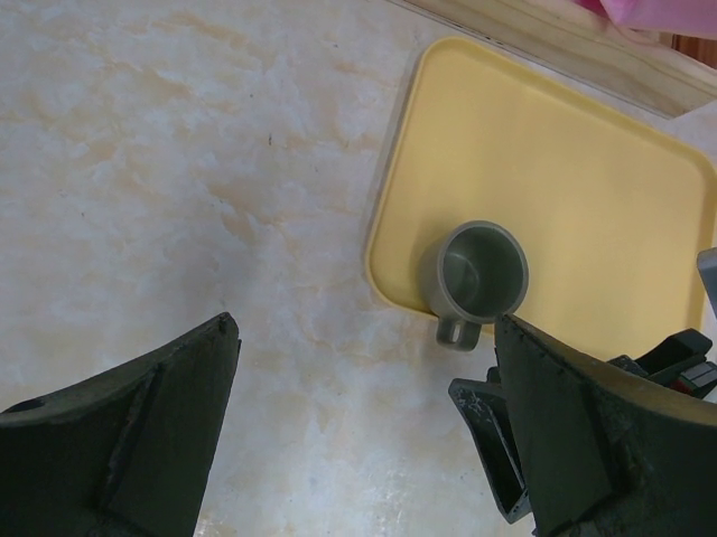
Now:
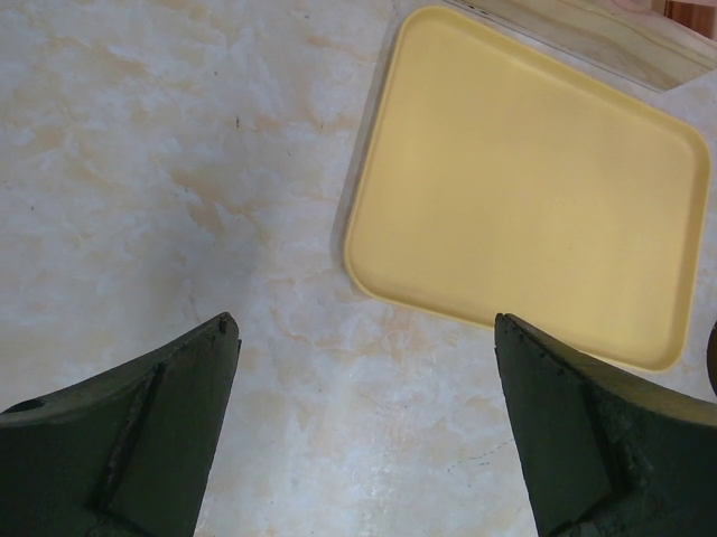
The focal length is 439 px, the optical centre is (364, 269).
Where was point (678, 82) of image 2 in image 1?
[685, 109]
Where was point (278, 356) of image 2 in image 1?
[301, 359]
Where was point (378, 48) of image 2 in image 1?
[400, 75]
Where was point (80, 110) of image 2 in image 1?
[129, 126]
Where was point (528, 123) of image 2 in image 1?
[541, 146]
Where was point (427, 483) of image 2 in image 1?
[440, 489]
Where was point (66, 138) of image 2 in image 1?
[116, 151]
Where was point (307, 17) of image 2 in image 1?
[336, 46]
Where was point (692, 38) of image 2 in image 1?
[699, 68]
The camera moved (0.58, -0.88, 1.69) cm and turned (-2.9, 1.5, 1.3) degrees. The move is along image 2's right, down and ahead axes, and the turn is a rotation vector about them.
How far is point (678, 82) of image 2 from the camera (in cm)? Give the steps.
Match in image 1: (685, 109)
Lens distortion: small
Corrected for the turn = (685, 109) rotated by (2.9, -1.5, -1.3) degrees = (670, 79)
Disparity in x = 670 - 678 = -8 px, too small to triangulate
Depth: about 37.0 cm
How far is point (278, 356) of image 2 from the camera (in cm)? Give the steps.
Match in image 1: (301, 359)
Lens distortion: small
Corrected for the turn = (301, 359) rotated by (2.9, -1.5, -1.3) degrees = (292, 338)
Disparity in y = 338 - 356 = -18 px
Pixels from centre = 338 - 269 = 69 px
Depth = (focal length * move down - pixels from centre * move ahead) / disparity = (439 * (-0.88) - 69 * 1.69) / (-18) = (-386.32 - 116.61) / (-18) = -502.93 / (-18) = 27.9 cm
